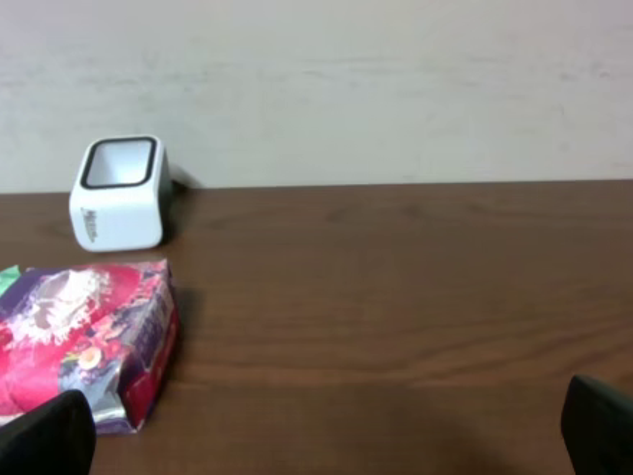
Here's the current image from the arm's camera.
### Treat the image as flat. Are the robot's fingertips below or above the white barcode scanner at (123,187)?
below

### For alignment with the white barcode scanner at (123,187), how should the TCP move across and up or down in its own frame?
7.8 inches left and 2.3 inches down

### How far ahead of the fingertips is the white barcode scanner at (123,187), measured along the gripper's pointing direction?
14.8 inches

